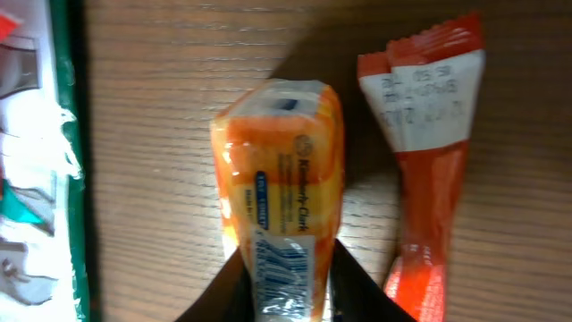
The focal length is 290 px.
### Needed: the hand-frame displacement taking the fingertips to the orange packet at [277, 133]. In centimeters, please. Use signs: + is left and down and forward.
[+0.1, -5.0, -1.3]

### How far forward until the jaws are level with the red snack bag at [420, 79] in centimeters?
1.0

### My fingers need to get to the barcode at [282, 253]. Left or right, up or down, forward or back, by how much each in centimeters? Count left and down and forward as positive.
[+0.0, -2.1, -1.7]

### The red snack bag at [420, 79], relative to the gripper: left side or right side?
right

